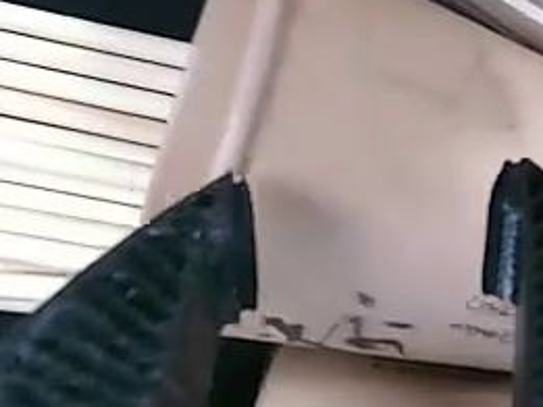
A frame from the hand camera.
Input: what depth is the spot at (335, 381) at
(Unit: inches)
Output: About 7 in from the camera.
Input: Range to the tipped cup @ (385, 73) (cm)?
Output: Close to 14 cm.
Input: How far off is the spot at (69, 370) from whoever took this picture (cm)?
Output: 10 cm from the camera.
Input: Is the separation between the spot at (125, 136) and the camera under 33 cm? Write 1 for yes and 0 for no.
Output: 1
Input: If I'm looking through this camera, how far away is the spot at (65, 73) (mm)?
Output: It's about 199 mm away.
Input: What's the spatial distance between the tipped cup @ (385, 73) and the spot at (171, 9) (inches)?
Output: Estimated: 3 in.
